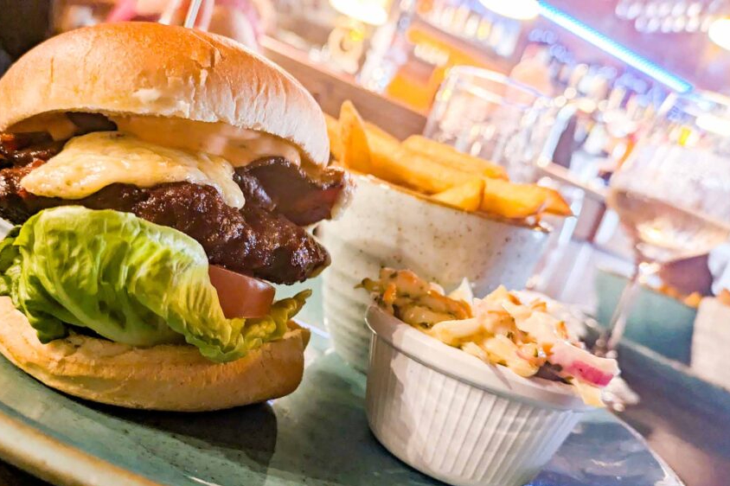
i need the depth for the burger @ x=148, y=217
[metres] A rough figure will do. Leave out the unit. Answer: 0.23
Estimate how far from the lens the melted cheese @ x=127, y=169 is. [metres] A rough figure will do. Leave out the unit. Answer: 0.23
